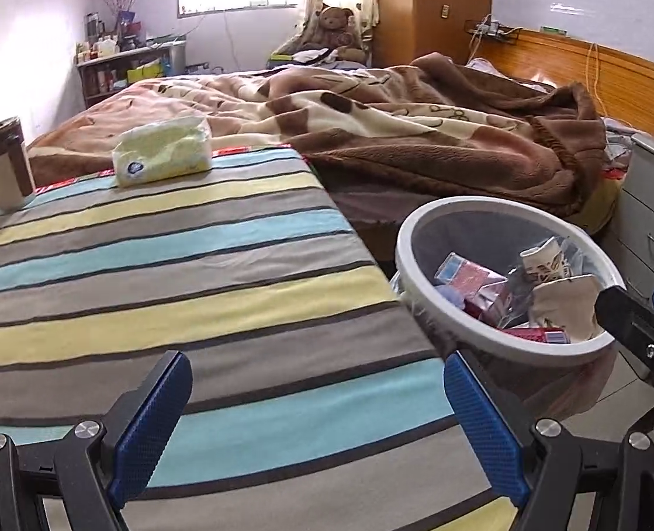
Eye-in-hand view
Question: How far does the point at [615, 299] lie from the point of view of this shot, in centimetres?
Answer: I'd say 10.9 cm.

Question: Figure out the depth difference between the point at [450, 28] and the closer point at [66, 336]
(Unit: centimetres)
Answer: The point at [450, 28] is 148.3 cm farther back.

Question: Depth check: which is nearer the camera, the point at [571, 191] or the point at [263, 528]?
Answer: It's the point at [263, 528].

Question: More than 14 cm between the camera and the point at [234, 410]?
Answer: Yes

